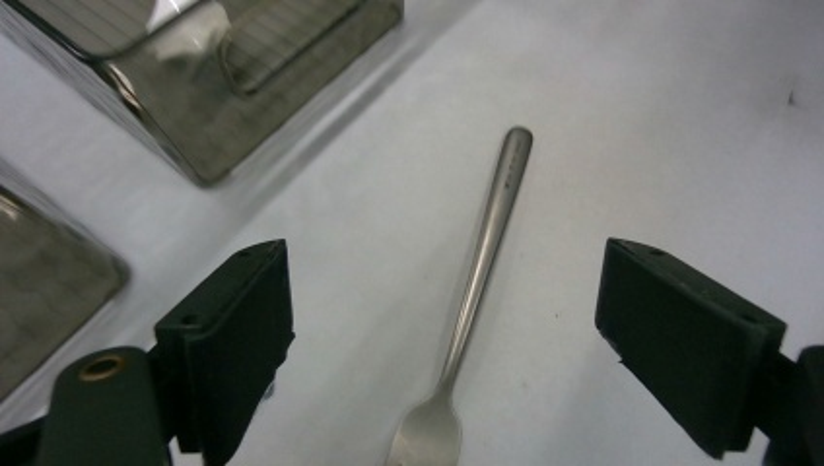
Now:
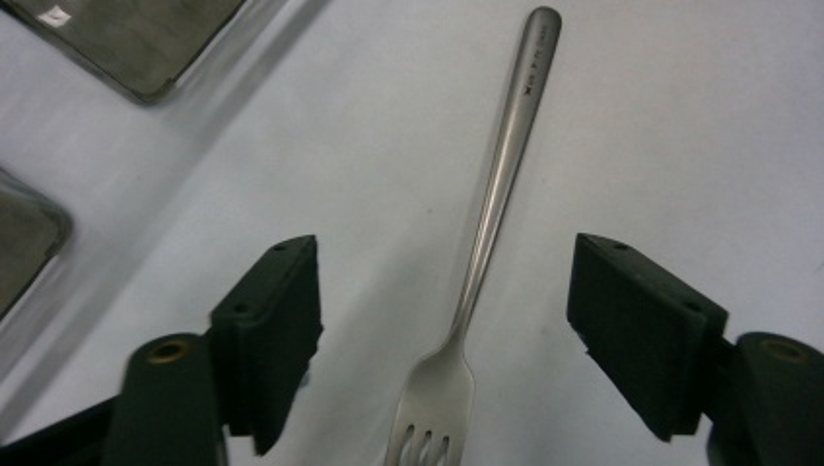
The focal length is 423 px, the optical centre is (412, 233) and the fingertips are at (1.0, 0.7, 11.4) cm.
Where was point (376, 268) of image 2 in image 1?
[375, 323]
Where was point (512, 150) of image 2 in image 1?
[495, 229]
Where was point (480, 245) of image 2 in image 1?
[467, 306]
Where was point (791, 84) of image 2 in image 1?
[722, 188]
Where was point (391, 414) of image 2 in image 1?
[383, 456]
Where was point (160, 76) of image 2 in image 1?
[220, 167]
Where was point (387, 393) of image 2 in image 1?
[380, 436]
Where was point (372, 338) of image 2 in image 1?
[368, 384]
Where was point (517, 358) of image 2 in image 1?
[501, 409]
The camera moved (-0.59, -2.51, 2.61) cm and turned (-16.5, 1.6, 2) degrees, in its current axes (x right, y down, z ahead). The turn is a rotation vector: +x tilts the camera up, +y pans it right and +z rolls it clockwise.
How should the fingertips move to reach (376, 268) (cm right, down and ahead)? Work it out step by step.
Same point in image 1: (375, 323)
Lens distortion: small
With the camera's turn undone = (375, 323) rotated by (16.5, -1.6, -2) degrees = (365, 201)
Disparity in y = 201 - 268 = -67 px
Pixels from centre = 201 - 233 = -32 px
Depth = (focal length × move down - pixels from centre × move ahead) / disparity = (423 × (-2.51) - (-32) × 2.61) / (-67) = (-1061.73 - (-83.52)) / (-67) = -978.21 / (-67) = 14.6 cm
Right of the camera = (x - centre x) × depth / focal length = (376 - 412) × 14.6 / 423 = -1.2 cm
Down from the camera = (y - centre y) × depth / focal length = (268 - 233) × 14.6 / 423 = 1.2 cm
Offset = (right, down, depth) - fingertips = (-1.2, 1.2, 14.6) - (1.0, 0.7, 11.4) = (-2.2, 0.5, 3.2) cm
Would the fingertips close on that exact spot? no
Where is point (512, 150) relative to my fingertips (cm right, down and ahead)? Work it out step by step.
Same point in image 1: (495, 229)
Lens distortion: small
With the camera's turn undone = (495, 229) rotated by (16.5, -1.6, -2) degrees = (484, 101)
Disparity in y = 101 - 150 = -49 px
Pixels from centre = 101 - 233 = -132 px
Depth = (focal length × move down - pixels from centre × move ahead) / disparity = (423 × (-2.51) - (-132) × 2.61) / (-49) = (-1061.73 - (-344.52)) / (-49) = -717.21 / (-49) = 14.6 cm
Right of the camera = (x - centre x) × depth / focal length = (512 - 412) × 14.6 / 423 = 3.5 cm
Down from the camera = (y - centre y) × depth / focal length = (150 - 233) × 14.6 / 423 = -2.9 cm
Offset = (right, down, depth) - fingertips = (3.5, -2.9, 14.6) - (1.0, 0.7, 11.4) = (2.5, -3.6, 3.2) cm
Would the fingertips close on that exact spot? no
